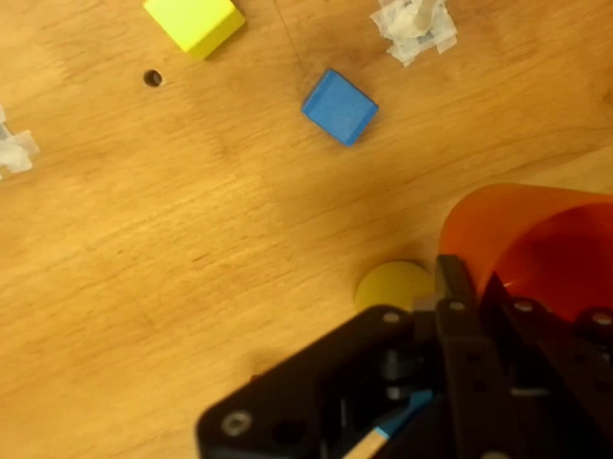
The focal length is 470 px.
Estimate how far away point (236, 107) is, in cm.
27.5
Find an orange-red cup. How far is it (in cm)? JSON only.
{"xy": [582, 250], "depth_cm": 22.0}
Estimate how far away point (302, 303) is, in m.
0.329
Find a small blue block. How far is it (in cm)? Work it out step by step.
Position in the image: (338, 107)
Endpoints: (314, 88), (364, 127)
Size in pixels = sqrt((364 - 314)^2 + (127 - 88)^2) = 63 px
True size ≈ 3.4 cm
Distance = focal length * true size / size in pixels = 470 * 3.4 / 63 = 25.4 cm
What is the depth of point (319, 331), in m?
0.339
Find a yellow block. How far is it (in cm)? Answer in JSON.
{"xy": [198, 21], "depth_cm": 23.0}
